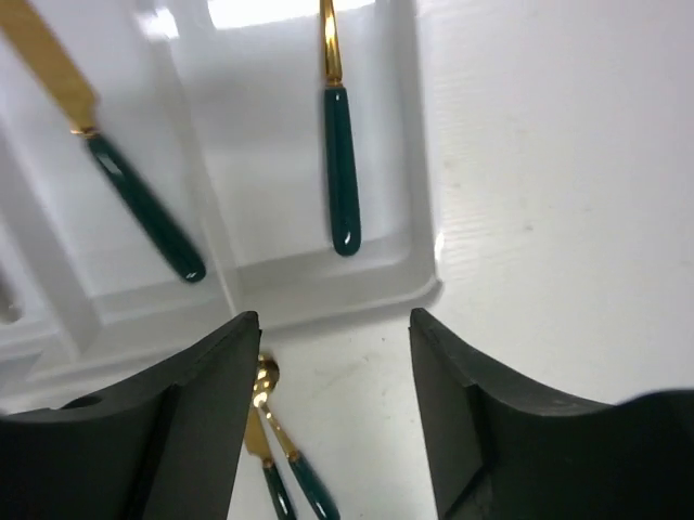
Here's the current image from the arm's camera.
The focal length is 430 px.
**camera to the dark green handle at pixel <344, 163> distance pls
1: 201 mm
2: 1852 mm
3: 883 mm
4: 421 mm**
1

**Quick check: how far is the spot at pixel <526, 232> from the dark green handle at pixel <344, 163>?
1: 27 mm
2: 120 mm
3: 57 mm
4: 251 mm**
2

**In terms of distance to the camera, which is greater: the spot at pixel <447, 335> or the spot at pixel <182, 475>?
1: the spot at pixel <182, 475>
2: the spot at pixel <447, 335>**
2

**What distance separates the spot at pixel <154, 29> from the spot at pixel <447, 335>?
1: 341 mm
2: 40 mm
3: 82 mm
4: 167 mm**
4

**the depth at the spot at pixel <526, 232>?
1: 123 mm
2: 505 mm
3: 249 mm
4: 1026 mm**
3

